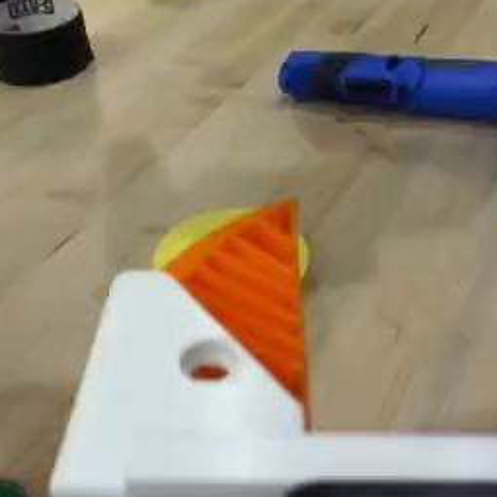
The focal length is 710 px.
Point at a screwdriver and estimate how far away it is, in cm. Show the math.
Location: (484, 90)
Edge pixels: (426, 113), (431, 58)
Size in pixels = sqrt((431 - 426)^2 + (113 - 58)^2) = 55 px
Real size ≈ 4.2 cm
Distance = focal length * real size / size in pixels = 710 * 4.2 / 55 = 54.2 cm
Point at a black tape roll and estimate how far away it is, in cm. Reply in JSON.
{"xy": [34, 30], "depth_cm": 61.2}
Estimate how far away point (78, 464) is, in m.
0.115
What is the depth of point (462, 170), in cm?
50.4
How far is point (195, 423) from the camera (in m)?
0.122
